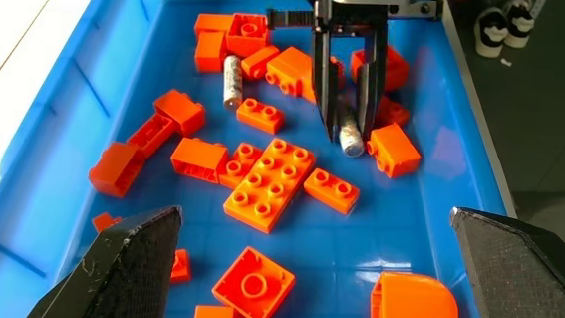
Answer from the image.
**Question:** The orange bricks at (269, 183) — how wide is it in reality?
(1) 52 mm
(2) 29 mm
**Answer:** 2

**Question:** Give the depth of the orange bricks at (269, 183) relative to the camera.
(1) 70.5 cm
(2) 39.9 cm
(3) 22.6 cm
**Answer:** 3

